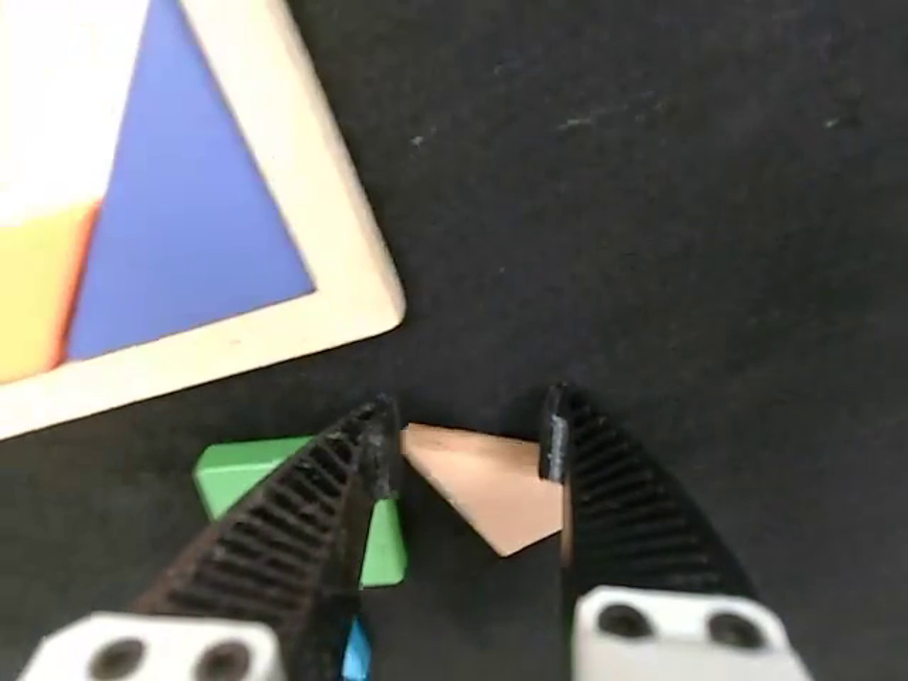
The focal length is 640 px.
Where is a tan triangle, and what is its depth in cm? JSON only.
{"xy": [487, 475], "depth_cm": 12.8}
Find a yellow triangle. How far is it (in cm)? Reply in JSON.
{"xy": [43, 248], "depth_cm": 11.2}
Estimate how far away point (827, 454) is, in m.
0.125
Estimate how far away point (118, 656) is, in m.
0.074
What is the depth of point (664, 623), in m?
0.075
